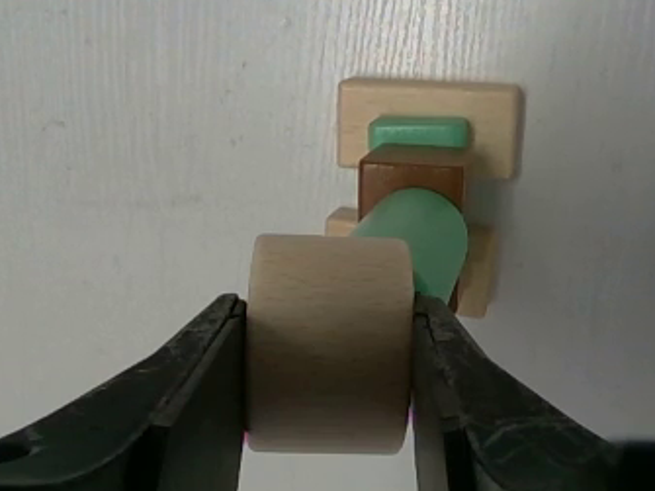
what is distance between the spot at x=20, y=317 and the pale tan wooden cylinder located at x=325, y=374
In centimeters, please.
Answer:
around 24.9 centimeters
Which of the spot at x=223, y=396 and the spot at x=20, y=317 is the camera farther from?
Answer:
the spot at x=20, y=317
What's the distance from my viewpoint to the pale tan wooden cylinder located at x=325, y=374? In centimeters, please.
Answer:
around 13.3 centimeters
Is the spot at x=413, y=321 farther from the camera than the spot at x=182, y=378, or is it the other way around?
Answer:
the spot at x=413, y=321
The spot at x=501, y=53 is how far from the camera? In centimeters, please.
Answer:
around 25.4 centimeters
